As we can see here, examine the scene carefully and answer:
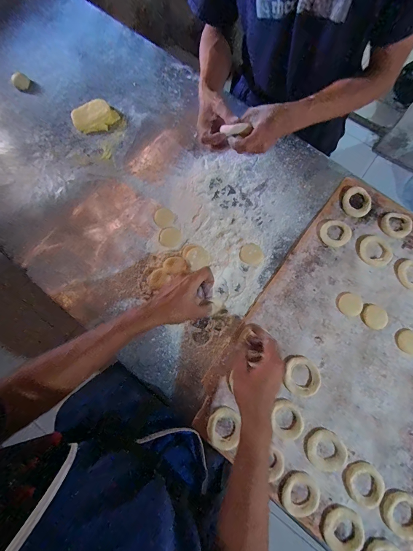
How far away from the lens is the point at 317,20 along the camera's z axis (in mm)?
451

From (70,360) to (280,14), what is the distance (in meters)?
0.684

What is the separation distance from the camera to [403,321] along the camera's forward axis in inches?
20.02

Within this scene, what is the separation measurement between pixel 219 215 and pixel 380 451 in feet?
1.714

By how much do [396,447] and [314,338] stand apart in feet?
0.725

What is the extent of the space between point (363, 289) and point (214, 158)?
0.430 metres

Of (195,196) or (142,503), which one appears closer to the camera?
(142,503)

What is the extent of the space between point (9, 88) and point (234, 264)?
2.470ft

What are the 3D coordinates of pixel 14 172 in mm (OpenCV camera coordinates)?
(-448, -240, 611)

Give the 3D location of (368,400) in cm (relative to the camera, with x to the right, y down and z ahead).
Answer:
(29.4, 22.7, 47.6)

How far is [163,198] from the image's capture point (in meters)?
0.589

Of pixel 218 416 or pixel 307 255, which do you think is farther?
pixel 307 255

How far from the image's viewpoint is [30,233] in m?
0.584

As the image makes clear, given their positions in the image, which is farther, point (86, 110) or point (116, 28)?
point (116, 28)

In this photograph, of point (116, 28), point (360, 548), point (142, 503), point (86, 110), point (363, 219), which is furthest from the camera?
point (116, 28)

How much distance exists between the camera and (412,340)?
1.636 ft

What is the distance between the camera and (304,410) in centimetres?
47.2

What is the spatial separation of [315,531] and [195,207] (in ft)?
2.028

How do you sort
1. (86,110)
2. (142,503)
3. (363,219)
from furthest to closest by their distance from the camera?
1. (86,110)
2. (363,219)
3. (142,503)

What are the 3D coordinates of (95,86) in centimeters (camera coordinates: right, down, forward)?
(-27.8, -47.5, 65.9)

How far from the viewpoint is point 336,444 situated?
0.458 m

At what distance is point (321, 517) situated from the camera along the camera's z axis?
0.435 metres

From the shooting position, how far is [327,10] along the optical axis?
43.5 centimetres
